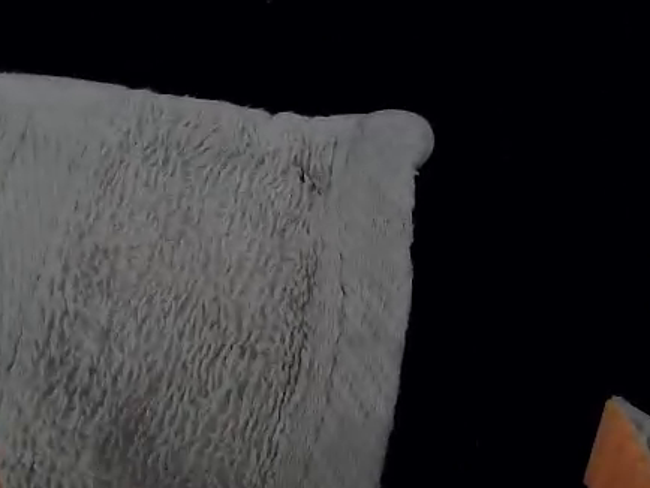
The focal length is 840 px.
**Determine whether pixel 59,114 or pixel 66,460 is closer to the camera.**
Looks like pixel 66,460.

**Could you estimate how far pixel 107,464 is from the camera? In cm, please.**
I'd estimate 13.3 centimetres.

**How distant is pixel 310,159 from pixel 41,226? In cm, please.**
About 5.4 centimetres apart.

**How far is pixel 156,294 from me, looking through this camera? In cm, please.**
Close to 14.5 centimetres.

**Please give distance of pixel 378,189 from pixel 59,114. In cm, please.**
Around 6.8 centimetres, point to point.

